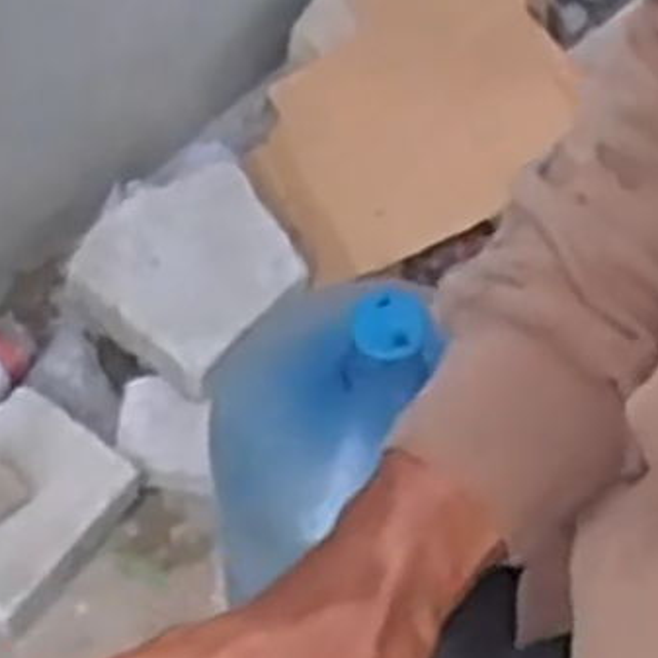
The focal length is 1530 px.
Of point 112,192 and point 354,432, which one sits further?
point 112,192

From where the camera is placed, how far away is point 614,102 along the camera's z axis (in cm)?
50.7

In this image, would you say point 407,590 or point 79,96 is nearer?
point 407,590

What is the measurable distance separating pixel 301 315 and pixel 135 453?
0.28 metres

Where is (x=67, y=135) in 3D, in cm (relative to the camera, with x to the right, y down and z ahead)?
(-26.6, -19.6, 154.5)

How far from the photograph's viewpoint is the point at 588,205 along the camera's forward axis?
1.650ft

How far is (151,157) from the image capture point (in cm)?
166.2

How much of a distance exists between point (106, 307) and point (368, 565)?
1121 millimetres

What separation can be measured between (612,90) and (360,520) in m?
0.17

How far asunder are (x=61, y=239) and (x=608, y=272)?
3.927 ft

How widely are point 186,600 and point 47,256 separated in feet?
1.29

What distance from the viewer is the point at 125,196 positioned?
157.6 cm

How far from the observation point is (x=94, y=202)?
1.64m

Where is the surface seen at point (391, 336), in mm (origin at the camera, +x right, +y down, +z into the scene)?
(42, 5, 1049)

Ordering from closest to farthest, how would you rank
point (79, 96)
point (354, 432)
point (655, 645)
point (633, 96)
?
1. point (655, 645)
2. point (633, 96)
3. point (354, 432)
4. point (79, 96)

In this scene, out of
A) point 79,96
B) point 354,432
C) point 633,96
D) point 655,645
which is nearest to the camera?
point 655,645

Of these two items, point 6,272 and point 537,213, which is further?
point 6,272

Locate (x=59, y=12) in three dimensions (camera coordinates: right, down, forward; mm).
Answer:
(-255, -299, 1430)

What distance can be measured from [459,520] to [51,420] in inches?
42.36

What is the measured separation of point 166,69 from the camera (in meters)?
1.61

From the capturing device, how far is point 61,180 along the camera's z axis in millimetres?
1583

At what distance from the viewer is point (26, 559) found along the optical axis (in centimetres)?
143.7

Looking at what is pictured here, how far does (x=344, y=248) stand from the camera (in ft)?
5.14
